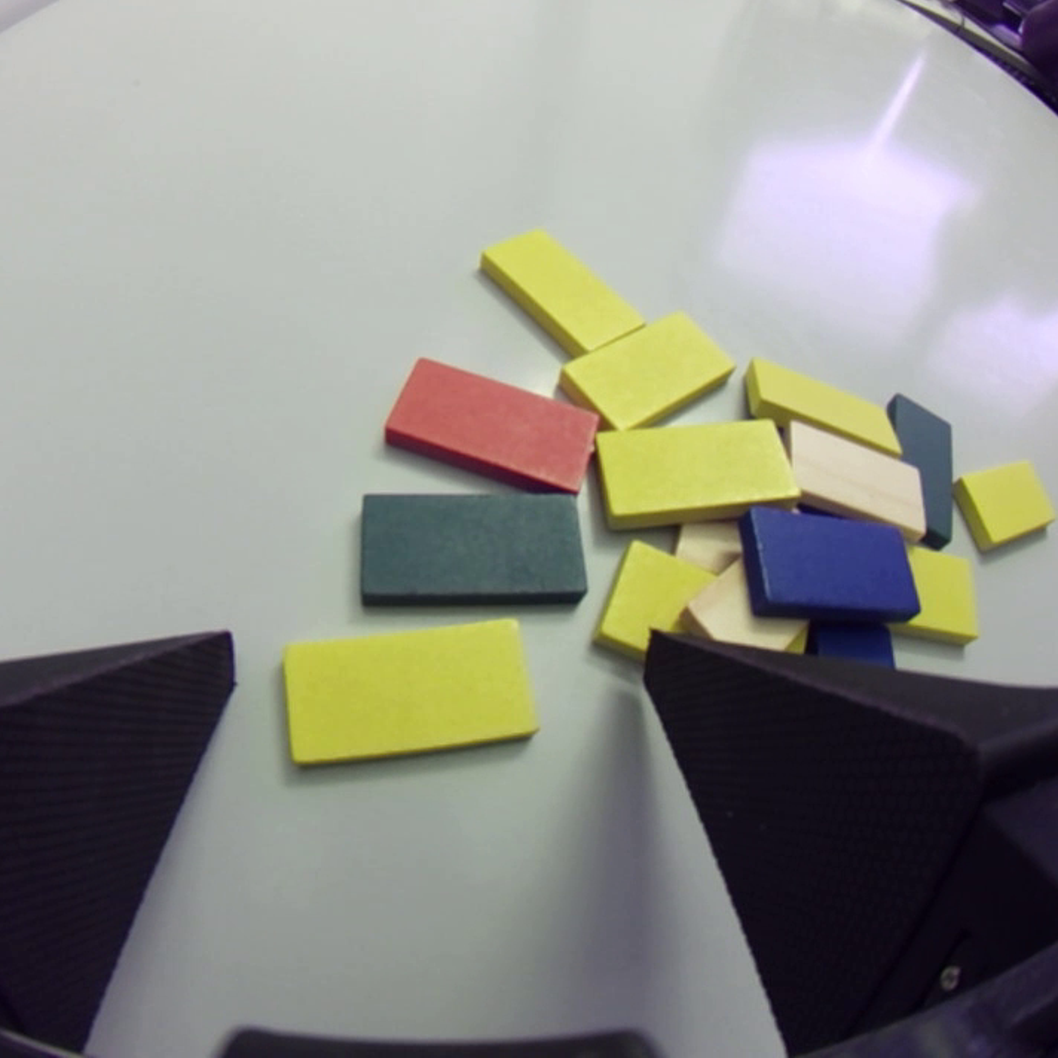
The range from the camera to the yellow brick at (407,691) is 110 millimeters.
The maximum extent of the yellow brick at (407,691) is roughly 41 millimeters.
